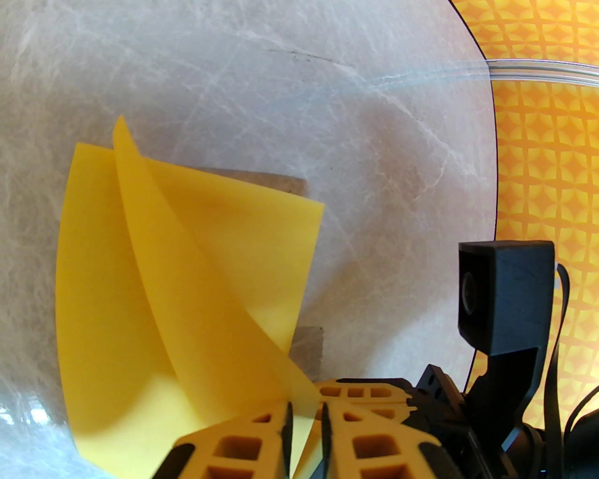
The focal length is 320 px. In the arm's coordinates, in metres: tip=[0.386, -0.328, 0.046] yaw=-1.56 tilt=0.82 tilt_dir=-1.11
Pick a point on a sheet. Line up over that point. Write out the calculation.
Sheet: pixel (187, 262)
Where the gripper would land: (276, 393)
Offset right in the image ≈ -0.020 m
Offset up in the image ≈ 0.043 m
Image right, in the arm's axes = (cos(yaw), sin(yaw)) = (cos(-1.56), sin(-1.56)) = (0.011, -1.000)
Image up, in the arm's axes = (-sin(yaw), cos(yaw)) = (1.000, 0.011)
Move = offset right × image right + offset up × image up = -0.020 × (0.011, -1.000) + 0.043 × (1.000, 0.011) = (0.043, 0.020) m
Goal = tip + move = (0.386, -0.328) + (0.043, 0.020) = (0.429, -0.308) m
Length of the move = √(0.043² + 0.020²) = 0.047 m
Already lined up (within 0.02 m)? 0.047 ≥ 0.02, so no
